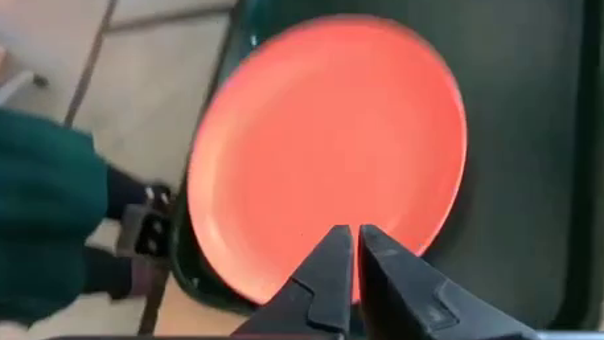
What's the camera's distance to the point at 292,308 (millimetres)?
I'd estimate 65 millimetres.

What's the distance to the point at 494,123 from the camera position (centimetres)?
Maybe 35.2 centimetres.

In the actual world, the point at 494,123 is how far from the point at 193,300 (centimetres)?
Roughly 31.6 centimetres.

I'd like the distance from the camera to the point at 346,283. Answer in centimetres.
Estimated at 7.4 centimetres.

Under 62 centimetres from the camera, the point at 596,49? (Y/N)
Y

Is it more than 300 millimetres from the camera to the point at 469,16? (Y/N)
Y

